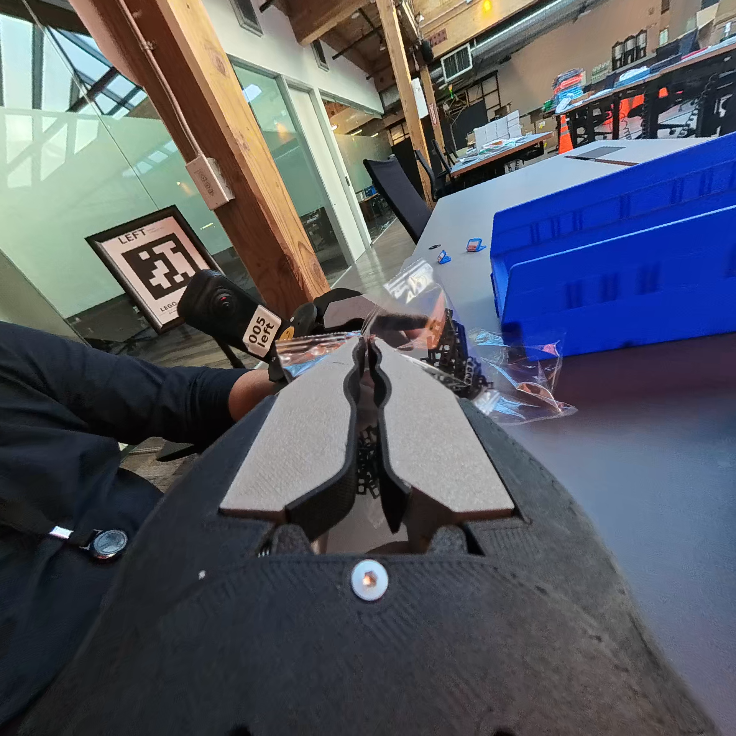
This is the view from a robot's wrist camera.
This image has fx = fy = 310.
Give me the depth of the blue bin at pixel [617, 255]. Answer in a sentence.

I'd estimate 21.8 centimeters.

the depth at the spot at [240, 318]? Answer in a sentence.

The camera is 25.1 centimeters from the spot at [240, 318].

Which one is less deep in the scene, the spot at [235, 649] or the spot at [655, 560]? Answer in a sentence.

The nearer one is the spot at [235, 649].

In terms of depth, which comes first from the camera: the spot at [79, 593] or the spot at [369, 337]? Tell me briefly.

The spot at [369, 337].

Check if the spot at [78, 309] is closer to camera than the spot at [353, 266].

yes

what's the real distance the blue bin at pixel [617, 255] to the spot at [79, 593]
Tell me briefly.

Just about 50.6 centimeters.

How far from the spot at [353, 266] is the spot at [240, 318]? Answer in a sentence.

I'd say 474.2 centimeters.

